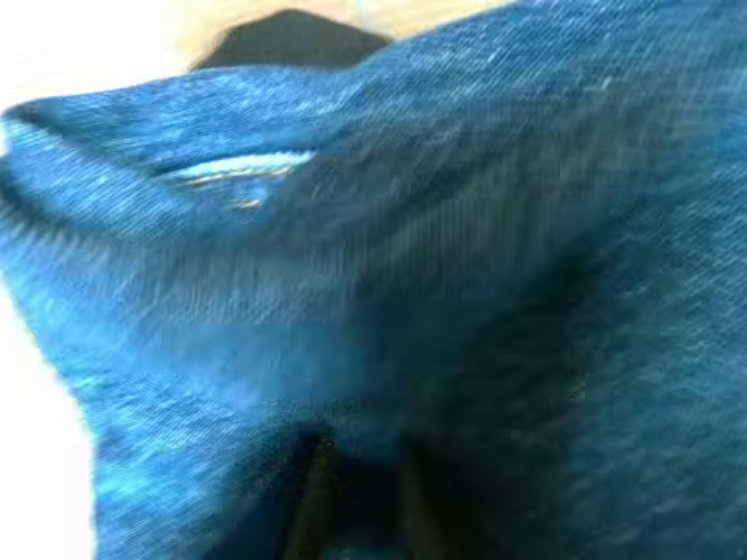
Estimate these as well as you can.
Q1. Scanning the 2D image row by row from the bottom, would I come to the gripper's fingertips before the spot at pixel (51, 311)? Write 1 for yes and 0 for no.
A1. 1.

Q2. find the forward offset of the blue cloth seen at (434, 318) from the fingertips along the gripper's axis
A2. It's 2.4 cm.

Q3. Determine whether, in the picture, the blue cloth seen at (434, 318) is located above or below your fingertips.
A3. The blue cloth seen at (434, 318) appears above the fingertips in the picture.

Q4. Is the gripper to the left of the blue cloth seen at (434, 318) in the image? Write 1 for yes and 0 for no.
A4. 1

